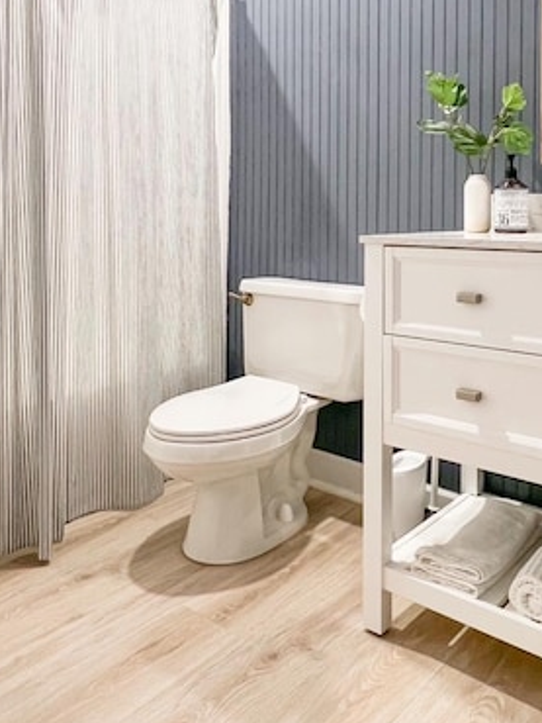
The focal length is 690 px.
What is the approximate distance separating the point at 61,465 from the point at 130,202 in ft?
2.65

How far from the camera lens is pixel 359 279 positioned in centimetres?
228

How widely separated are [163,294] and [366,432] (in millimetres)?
963

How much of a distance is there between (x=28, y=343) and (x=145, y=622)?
30.9 inches

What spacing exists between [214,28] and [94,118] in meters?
0.67

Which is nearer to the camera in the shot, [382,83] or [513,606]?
[513,606]

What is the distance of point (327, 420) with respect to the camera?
251 cm

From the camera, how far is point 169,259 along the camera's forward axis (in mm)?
2338

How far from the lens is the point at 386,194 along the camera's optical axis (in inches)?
85.1

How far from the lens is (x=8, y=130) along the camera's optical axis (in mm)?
1827

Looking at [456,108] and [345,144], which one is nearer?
[456,108]

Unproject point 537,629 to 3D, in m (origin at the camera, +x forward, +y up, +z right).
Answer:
(1.51, -0.50, 0.53)

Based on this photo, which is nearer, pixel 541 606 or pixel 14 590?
pixel 541 606

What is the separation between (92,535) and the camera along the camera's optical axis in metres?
2.27

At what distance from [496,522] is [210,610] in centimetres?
74

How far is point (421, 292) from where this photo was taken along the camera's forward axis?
154 cm

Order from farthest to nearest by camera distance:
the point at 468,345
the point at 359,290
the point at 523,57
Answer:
the point at 359,290 → the point at 523,57 → the point at 468,345

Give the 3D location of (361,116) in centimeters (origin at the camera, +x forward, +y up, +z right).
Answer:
(217, 82, 30)

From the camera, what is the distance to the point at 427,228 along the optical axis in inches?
82.0

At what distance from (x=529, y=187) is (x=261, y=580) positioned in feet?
4.20

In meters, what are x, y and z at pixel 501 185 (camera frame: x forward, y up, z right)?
(1.71, 0.46, 0.59)

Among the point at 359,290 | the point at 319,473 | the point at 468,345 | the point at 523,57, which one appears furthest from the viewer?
the point at 319,473

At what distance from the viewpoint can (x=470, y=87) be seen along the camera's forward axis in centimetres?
190
